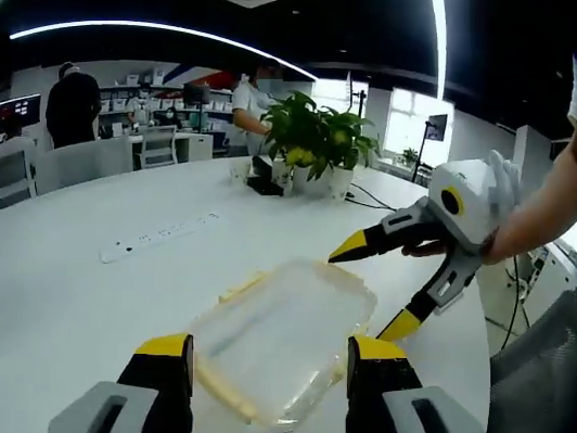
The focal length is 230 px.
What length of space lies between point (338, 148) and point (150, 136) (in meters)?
2.77

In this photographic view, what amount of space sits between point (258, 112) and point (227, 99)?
4.80 m

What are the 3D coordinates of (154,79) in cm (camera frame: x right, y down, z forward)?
(-313.7, -340.5, 413.3)

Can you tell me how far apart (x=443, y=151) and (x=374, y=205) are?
4824 mm

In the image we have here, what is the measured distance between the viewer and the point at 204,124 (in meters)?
3.94

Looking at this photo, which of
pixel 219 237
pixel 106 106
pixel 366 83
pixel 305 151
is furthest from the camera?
pixel 366 83

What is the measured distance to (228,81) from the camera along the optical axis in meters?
5.54

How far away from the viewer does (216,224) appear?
1.503 ft

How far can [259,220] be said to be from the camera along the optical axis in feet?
1.66

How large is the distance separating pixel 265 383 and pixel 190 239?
0.951ft

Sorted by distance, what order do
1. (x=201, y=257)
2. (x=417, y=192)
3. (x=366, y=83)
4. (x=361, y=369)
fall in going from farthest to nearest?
(x=366, y=83) > (x=417, y=192) > (x=201, y=257) > (x=361, y=369)

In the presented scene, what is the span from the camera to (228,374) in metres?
0.17

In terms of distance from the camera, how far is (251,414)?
9.1cm

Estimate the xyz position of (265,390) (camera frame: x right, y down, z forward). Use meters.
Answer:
(-0.018, 0.157, 0.164)

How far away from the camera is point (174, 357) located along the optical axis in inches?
2.82

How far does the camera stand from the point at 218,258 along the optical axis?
0.35 meters

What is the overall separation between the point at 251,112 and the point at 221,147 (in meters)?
4.14

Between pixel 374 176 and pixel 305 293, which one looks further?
pixel 374 176

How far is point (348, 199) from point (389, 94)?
587.2cm

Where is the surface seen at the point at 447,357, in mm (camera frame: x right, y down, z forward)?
(217, 179, 205)

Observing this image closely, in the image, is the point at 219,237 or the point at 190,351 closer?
the point at 190,351

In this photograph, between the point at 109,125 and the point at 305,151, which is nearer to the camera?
the point at 305,151

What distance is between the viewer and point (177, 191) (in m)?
0.61
